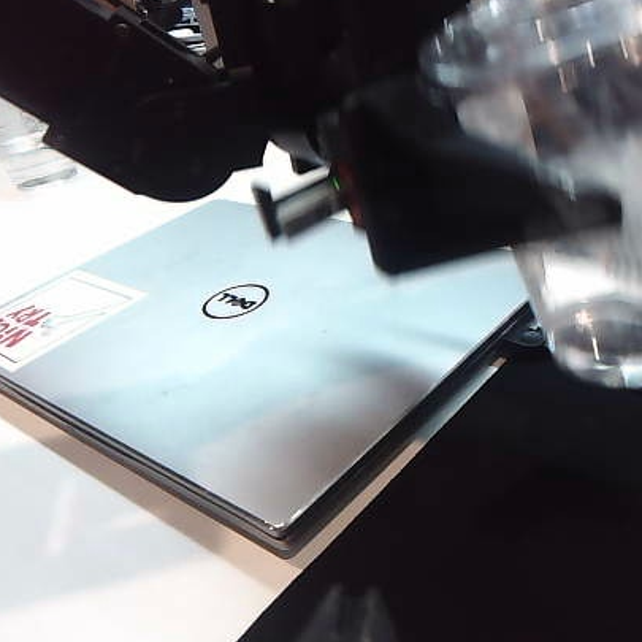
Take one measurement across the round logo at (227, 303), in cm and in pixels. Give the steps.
Physical size: about 4.0 cm
Edges: (202, 312), (267, 290)
Size in pixels = sqrt((267 - 202)^2 + (312 - 290)^2) = 69 px
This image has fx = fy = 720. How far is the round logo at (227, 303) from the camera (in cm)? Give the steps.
Distance = focal length * physical size / size in pixels = 720 * 4.0 / 69 = 41.7 cm
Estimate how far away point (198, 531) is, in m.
0.304
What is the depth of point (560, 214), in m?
0.214
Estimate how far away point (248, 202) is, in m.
0.634
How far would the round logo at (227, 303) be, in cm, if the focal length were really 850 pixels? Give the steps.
Distance = focal length * physical size / size in pixels = 850 * 4.0 / 69 = 49.3 cm
